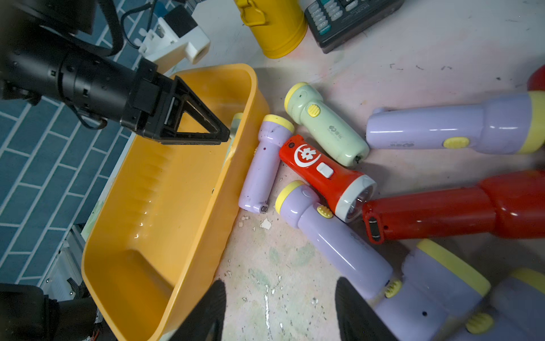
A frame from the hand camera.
The glossy red plastic flashlight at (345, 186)'s position minus the fingertip position, in camera axes x right, y down, z forward, units of cm: what is it? (6.6, -4.2, 8.7)
With the camera at the origin and axes x right, y down, z forward, what are the coordinates of the calculator in cm? (9.2, -21.4, 27.9)
